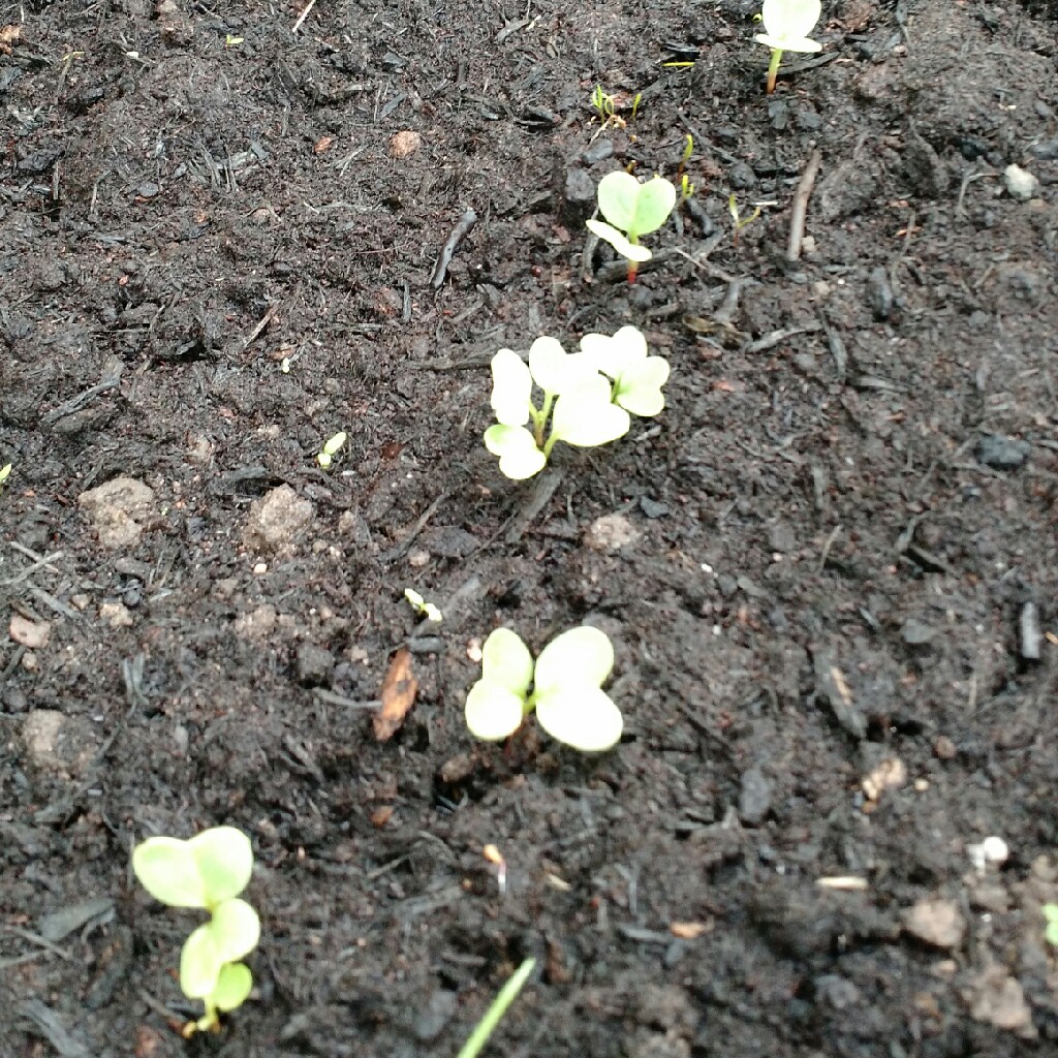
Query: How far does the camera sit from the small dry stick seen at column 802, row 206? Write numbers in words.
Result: three hundred twenty-eight millimetres
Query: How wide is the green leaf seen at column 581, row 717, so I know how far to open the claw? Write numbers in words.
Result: twelve millimetres
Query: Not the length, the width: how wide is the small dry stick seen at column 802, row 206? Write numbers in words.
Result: three millimetres
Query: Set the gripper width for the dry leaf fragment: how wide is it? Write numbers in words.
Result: seven millimetres
